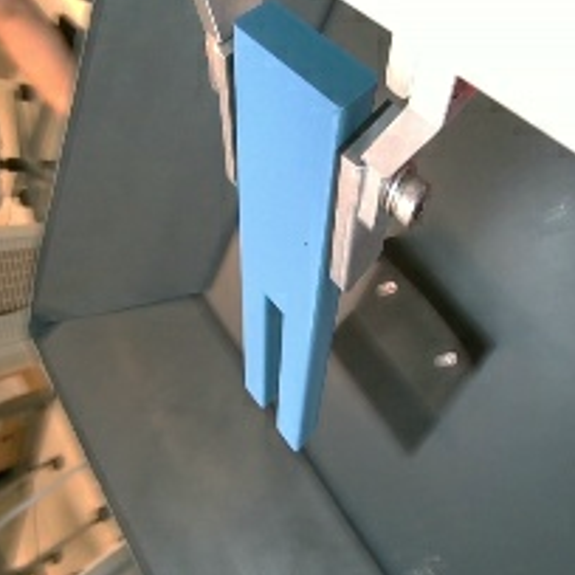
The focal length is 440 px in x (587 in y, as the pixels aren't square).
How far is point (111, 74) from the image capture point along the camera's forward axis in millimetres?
468

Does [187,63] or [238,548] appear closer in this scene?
[187,63]

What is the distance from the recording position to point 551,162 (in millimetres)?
360

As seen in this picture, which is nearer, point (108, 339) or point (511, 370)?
point (511, 370)

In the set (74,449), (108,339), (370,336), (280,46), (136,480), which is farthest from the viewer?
(74,449)

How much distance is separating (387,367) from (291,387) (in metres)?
0.277

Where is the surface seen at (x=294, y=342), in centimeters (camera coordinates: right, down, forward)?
(0.3, 1.6, 17.1)

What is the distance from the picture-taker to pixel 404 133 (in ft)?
0.326

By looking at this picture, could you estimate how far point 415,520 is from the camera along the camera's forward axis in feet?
1.513

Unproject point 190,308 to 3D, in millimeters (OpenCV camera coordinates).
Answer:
(-134, 22, 601)

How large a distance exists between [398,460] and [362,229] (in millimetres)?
391

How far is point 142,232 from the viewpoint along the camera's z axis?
554 mm

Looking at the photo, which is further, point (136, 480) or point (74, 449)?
point (74, 449)

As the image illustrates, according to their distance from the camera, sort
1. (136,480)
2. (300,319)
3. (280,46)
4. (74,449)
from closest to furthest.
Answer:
(280,46)
(300,319)
(136,480)
(74,449)

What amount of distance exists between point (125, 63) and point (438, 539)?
49.7 cm

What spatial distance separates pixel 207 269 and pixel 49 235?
0.199 meters

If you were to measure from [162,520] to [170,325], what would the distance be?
18.6cm

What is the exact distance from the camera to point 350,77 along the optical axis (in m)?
0.104

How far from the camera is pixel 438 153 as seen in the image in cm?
41.0

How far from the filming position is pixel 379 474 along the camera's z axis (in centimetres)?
48.1

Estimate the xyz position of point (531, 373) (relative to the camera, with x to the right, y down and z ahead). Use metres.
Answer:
(0.213, 0.056, 0.384)

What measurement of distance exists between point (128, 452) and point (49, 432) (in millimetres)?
2240

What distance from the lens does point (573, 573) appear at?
0.382 meters
